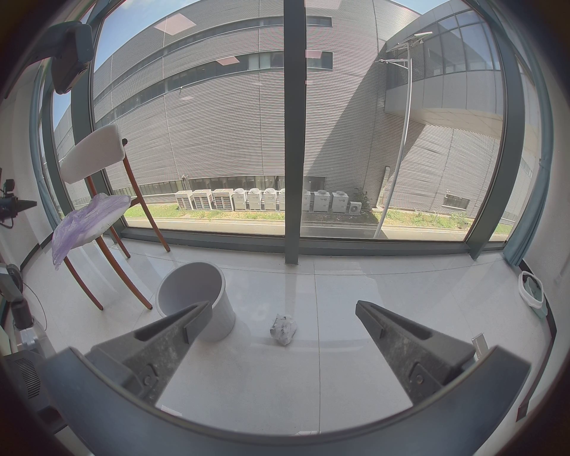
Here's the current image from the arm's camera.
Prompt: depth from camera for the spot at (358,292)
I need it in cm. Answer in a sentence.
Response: Looking through the camera, the spot at (358,292) is about 63.2 cm away.

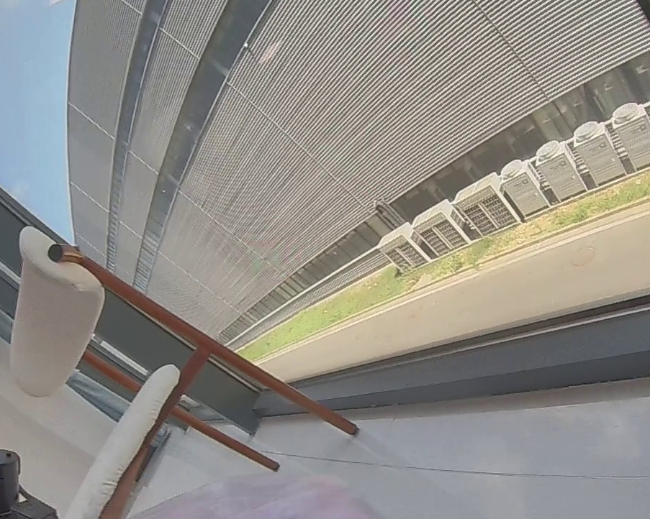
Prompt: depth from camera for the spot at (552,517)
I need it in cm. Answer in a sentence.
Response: Looking through the camera, the spot at (552,517) is about 31.4 cm away.

